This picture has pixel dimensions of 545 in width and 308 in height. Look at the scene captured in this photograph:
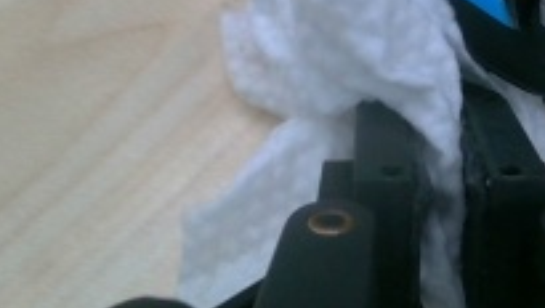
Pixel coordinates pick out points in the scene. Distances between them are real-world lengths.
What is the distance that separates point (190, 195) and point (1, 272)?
3.3cm

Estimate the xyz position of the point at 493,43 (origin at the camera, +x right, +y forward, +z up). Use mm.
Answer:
(32, 79, 16)

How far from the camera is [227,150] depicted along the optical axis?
0.384 feet

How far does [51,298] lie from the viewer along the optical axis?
0.359 ft

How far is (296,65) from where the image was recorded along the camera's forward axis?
3.87 inches

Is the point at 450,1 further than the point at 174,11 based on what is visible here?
No

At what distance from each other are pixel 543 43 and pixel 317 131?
41 mm

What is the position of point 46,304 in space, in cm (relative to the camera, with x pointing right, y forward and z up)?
(-3.8, 10.9, -2.5)

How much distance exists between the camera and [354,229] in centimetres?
6.4

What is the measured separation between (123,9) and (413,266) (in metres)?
0.088

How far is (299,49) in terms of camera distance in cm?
9.7

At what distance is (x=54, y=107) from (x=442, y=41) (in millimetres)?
78

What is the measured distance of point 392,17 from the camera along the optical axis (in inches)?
3.22

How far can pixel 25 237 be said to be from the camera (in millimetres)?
113

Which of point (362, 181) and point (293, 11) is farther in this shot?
point (293, 11)

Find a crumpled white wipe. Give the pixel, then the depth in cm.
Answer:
(341, 43), 8.6 cm

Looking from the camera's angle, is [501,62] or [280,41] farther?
[280,41]

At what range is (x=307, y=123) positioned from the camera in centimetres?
9.8
